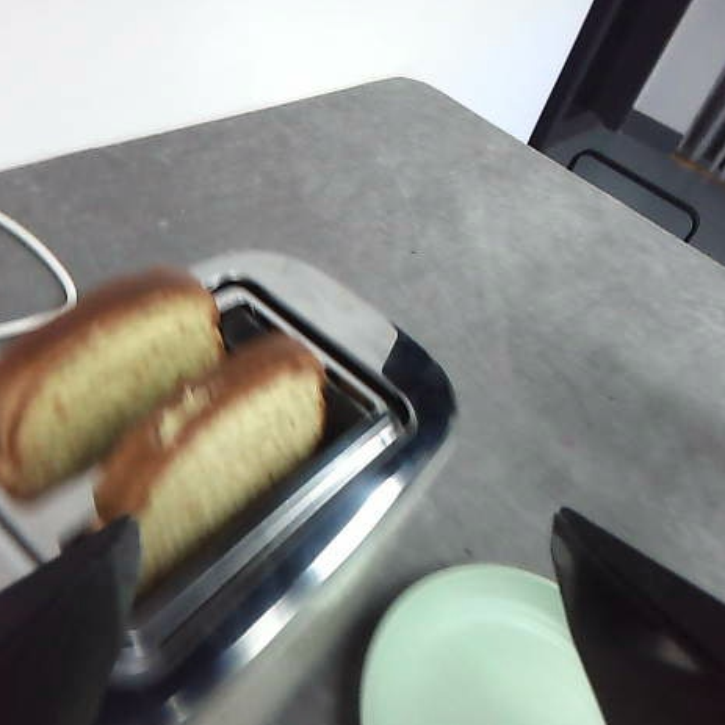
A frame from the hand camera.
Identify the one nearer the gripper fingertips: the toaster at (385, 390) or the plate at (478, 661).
toaster
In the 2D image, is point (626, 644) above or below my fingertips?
below
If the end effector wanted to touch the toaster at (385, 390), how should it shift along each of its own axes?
1.6 cm to the right; 5.7 cm down; 19.8 cm forward
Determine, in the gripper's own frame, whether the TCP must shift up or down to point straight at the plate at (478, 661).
down
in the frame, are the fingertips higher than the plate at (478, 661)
yes
